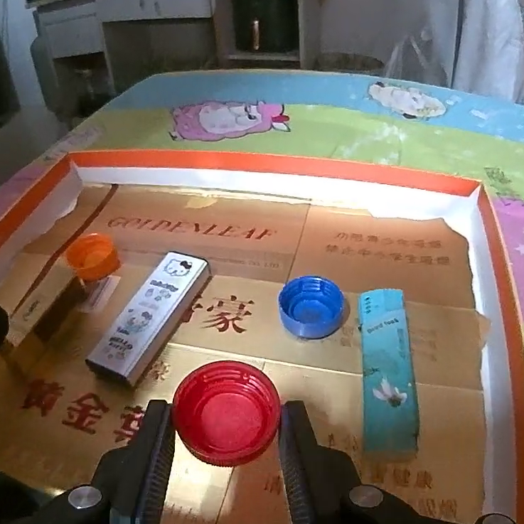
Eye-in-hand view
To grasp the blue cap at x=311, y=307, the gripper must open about 32 mm.
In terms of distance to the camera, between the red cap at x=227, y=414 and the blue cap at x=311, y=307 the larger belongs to the blue cap.
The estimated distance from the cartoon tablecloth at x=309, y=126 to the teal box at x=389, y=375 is 277 mm.
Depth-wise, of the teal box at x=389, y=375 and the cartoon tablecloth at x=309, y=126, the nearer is the teal box.
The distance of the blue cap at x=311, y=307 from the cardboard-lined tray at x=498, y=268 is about 102 mm.
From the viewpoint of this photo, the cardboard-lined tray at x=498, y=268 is 195 mm away.
